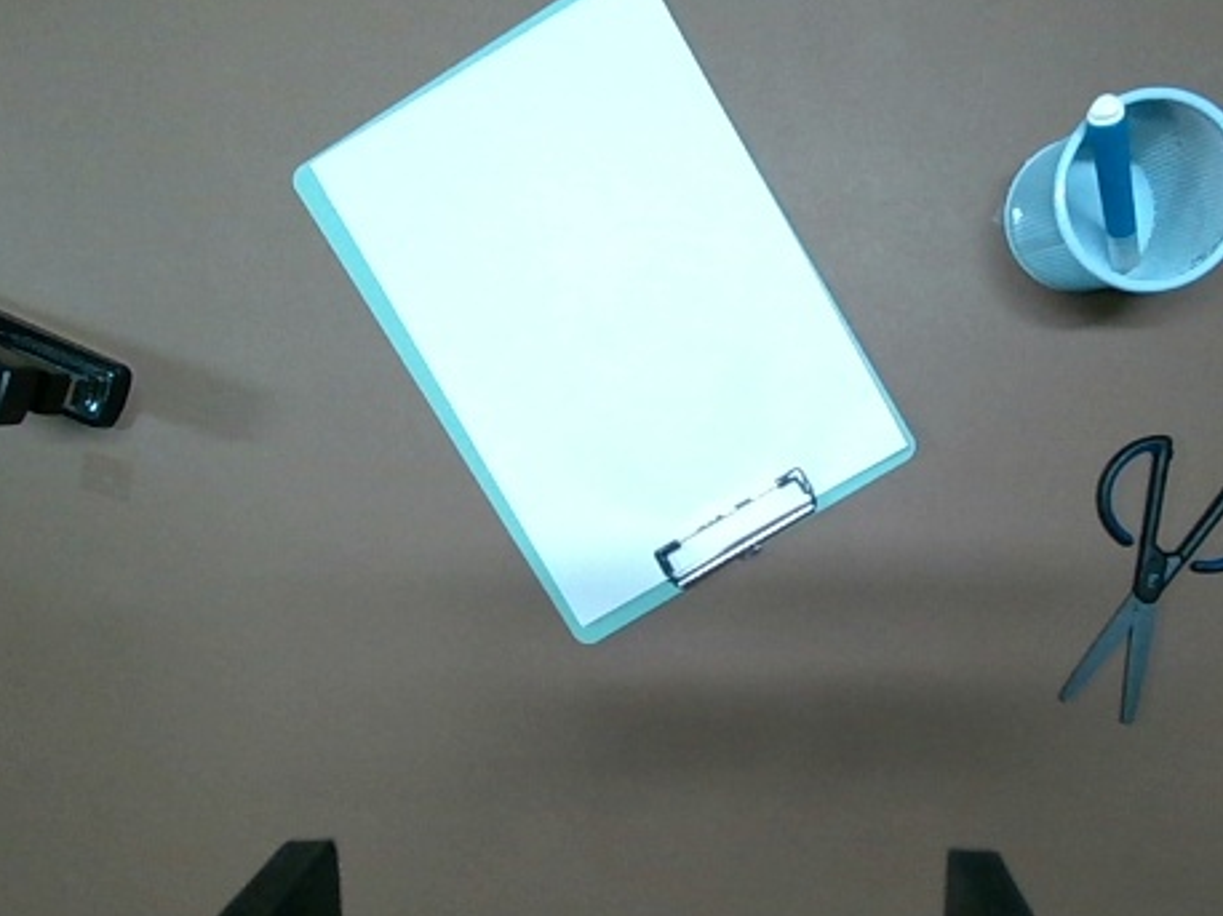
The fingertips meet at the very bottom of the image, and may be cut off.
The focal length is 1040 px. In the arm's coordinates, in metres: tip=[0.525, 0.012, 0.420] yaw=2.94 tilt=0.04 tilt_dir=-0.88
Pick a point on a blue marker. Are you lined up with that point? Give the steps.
Blue marker: pixel (1104, 169)
Going straight down, the gripper lands at: (714, 536)
Gap right in the image ≈ 0.185 m
Gap up in the image ≈ 0.179 m
Image right, in the arm's axes = (cos(yaw), sin(yaw)) = (cos(2.94), sin(2.94)) = (-0.980, 0.200)
Image up, in the arm's axes = (-sin(yaw), cos(yaw)) = (-0.200, -0.980)
Move = gap right × image right + gap up × image up = 0.185 × (-0.980, 0.200) + 0.179 × (-0.200, -0.980) = (-0.217, -0.138) m
Goal = tip + move = (0.525, 0.012) + (-0.217, -0.138) = (0.308, -0.126) m
Length of the move = √((-0.217)² + (-0.138)²) = 0.257 m
Lined up (within 0.02 m)? 0.257 ≥ 0.02, so no
